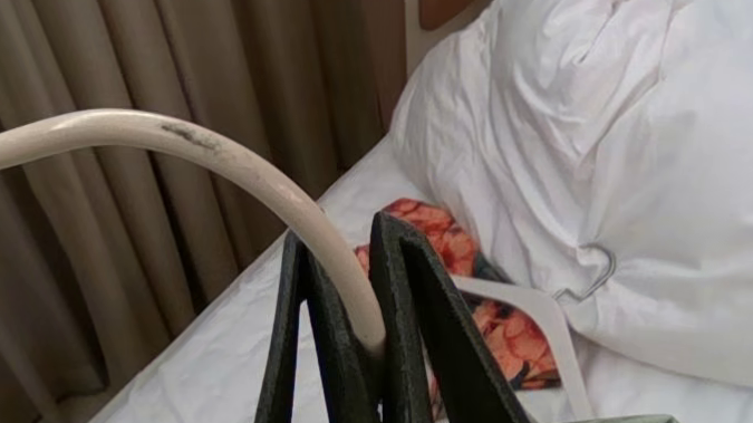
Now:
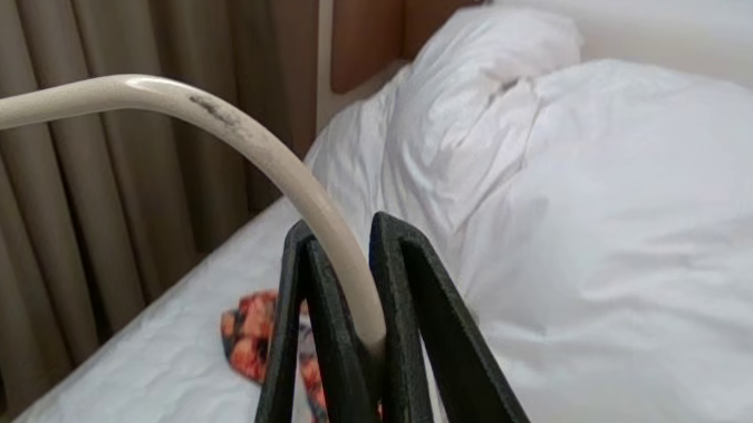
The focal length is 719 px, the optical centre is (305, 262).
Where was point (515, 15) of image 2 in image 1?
out of view
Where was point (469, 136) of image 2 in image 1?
[593, 50]
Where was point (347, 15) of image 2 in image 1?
out of view
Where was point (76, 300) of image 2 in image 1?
[169, 269]
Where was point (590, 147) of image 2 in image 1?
[743, 47]
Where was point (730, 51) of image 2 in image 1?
out of view
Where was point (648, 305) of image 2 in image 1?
out of view
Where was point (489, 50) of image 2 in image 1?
out of view
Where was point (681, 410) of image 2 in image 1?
out of view
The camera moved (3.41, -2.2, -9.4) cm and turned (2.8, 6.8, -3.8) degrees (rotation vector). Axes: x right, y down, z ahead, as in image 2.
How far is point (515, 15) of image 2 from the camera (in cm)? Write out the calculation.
Match in image 1: out of view, so can't triangulate
Depth ~ 122.3 cm
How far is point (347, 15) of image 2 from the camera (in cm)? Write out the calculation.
Match in image 1: out of view, so can't triangulate
Depth ~ 163.7 cm
